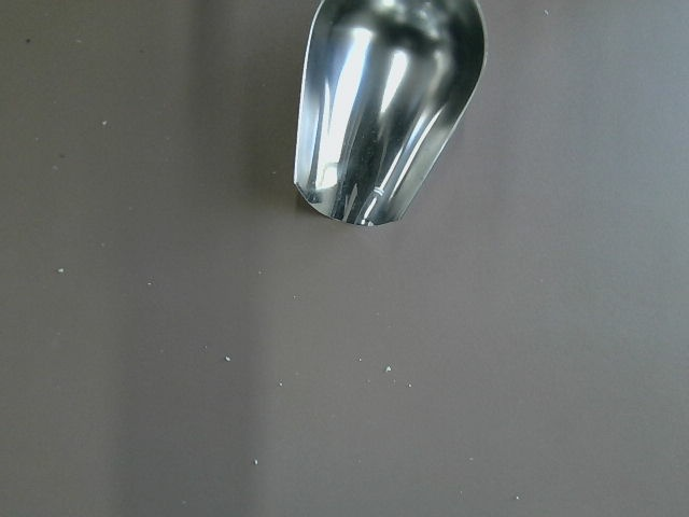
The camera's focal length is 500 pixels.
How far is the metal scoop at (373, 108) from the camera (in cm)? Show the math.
Real size ≈ 9.2 cm
Edge pixels: (300, 101), (460, 117)
Apparent size = sqrt((460 - 300)^2 + (117 - 101)^2) = 161 px
Distance from the camera = focal length * real size / apparent size = 500 * 9.2 / 161 = 28.6 cm
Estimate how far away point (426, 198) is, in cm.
31.6
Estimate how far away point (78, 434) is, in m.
0.32
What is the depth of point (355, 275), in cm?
31.7
